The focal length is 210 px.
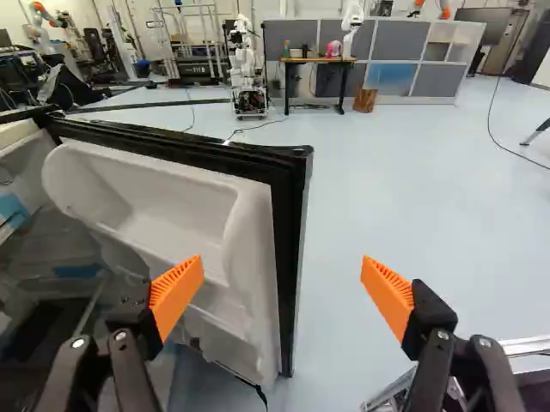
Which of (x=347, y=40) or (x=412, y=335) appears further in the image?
(x=347, y=40)

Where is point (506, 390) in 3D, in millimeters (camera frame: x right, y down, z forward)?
(90, 71, 77)

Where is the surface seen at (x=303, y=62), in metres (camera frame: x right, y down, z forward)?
(0.300, -2.267, 3.014)

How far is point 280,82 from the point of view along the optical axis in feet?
11.481

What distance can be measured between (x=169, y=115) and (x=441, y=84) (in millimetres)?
4650

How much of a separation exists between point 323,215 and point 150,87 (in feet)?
20.995

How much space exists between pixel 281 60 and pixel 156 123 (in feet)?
6.863

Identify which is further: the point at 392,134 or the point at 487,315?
the point at 392,134

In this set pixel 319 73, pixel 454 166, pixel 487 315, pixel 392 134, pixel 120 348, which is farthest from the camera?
pixel 319 73

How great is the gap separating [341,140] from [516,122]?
9.701 feet

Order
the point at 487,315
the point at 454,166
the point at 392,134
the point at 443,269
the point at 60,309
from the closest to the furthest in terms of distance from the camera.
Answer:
the point at 60,309
the point at 487,315
the point at 443,269
the point at 454,166
the point at 392,134

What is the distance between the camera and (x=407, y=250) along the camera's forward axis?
1.208m

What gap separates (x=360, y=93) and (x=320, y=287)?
11.183 ft

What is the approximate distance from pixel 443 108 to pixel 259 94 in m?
3.225

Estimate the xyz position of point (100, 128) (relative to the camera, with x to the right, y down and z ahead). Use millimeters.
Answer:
(-271, -128, 297)

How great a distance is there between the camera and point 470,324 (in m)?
0.884

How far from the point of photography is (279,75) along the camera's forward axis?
11.255ft

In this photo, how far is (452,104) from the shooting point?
371.1cm

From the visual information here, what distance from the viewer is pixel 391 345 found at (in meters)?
0.798

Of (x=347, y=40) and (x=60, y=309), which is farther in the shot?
(x=347, y=40)

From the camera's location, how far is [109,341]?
9.8cm

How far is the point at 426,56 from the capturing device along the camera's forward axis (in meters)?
3.194

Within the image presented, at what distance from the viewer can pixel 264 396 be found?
648mm
